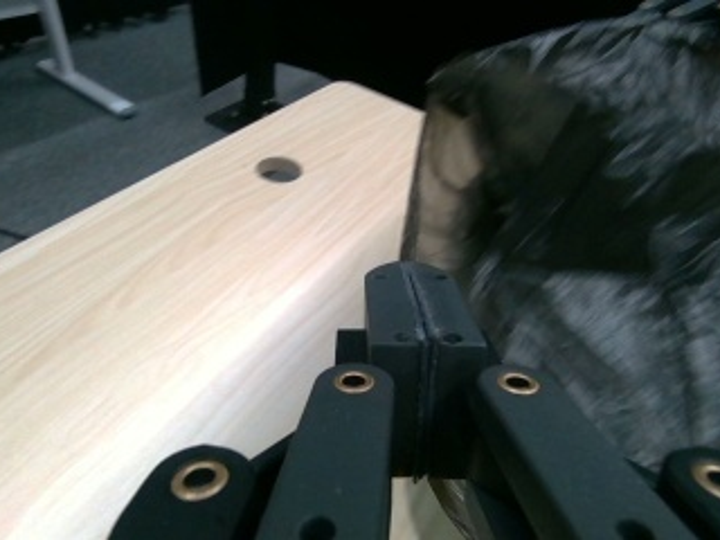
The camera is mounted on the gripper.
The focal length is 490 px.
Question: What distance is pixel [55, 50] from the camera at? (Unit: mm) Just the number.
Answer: 1794

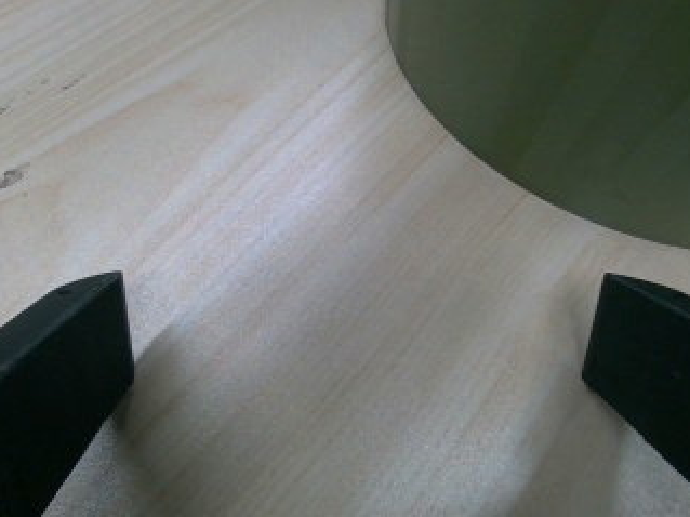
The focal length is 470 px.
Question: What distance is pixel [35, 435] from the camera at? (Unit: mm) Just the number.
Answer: 58

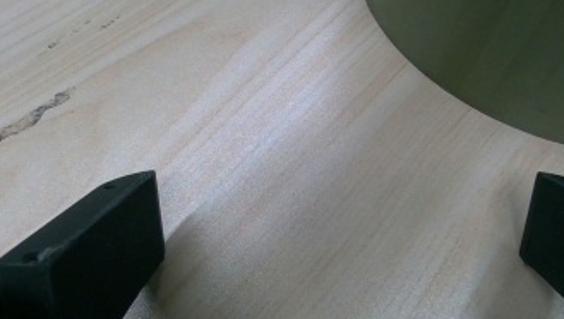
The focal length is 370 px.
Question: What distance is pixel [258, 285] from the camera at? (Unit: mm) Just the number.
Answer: 93

